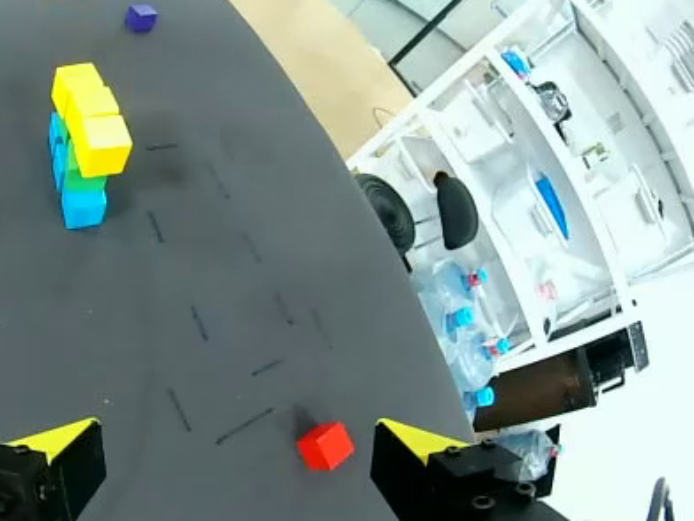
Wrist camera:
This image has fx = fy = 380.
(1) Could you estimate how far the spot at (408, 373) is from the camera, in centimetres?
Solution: about 41.6 cm
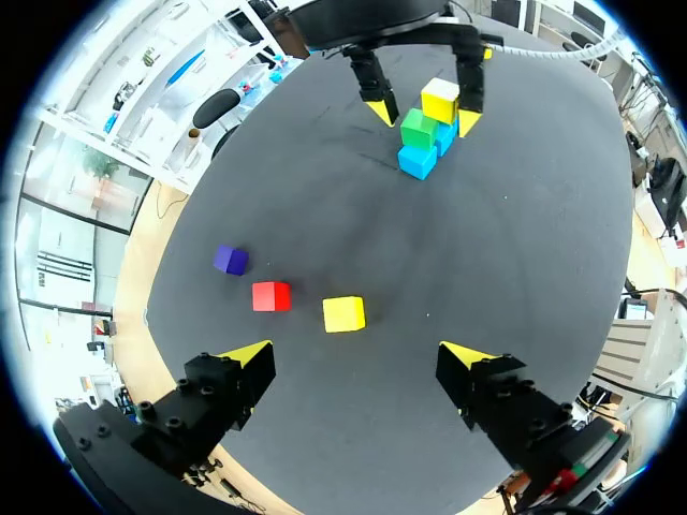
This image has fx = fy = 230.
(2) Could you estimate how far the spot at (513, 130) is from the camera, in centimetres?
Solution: about 20.3 cm
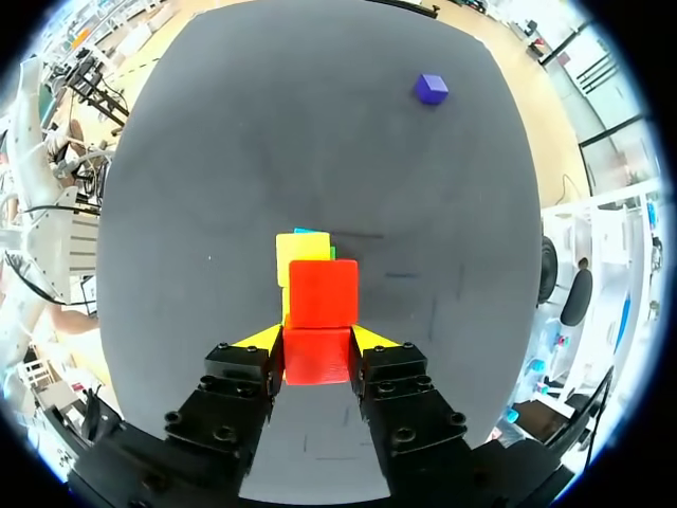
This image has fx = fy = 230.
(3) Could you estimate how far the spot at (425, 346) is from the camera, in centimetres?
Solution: about 21.1 cm
